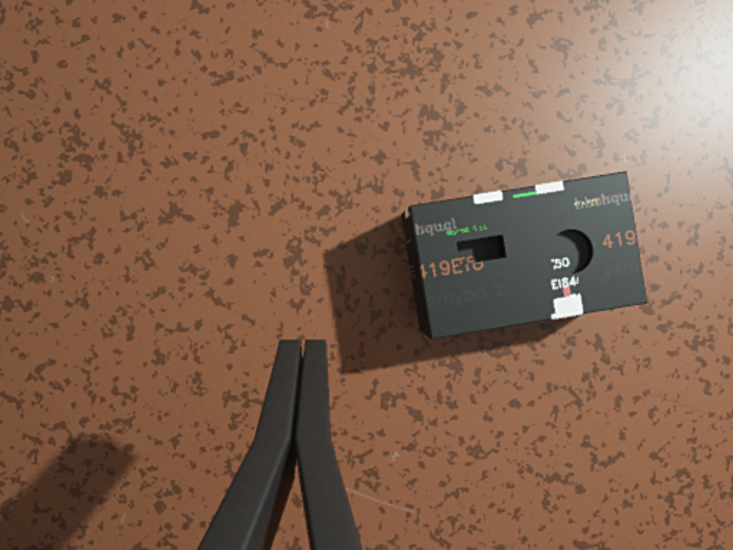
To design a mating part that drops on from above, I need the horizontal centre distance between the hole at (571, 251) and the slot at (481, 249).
2.9 cm
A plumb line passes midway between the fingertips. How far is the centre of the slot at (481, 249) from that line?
6.2 cm
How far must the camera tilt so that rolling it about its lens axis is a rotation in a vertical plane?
88 deg
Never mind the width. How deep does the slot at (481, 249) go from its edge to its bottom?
0.8 cm
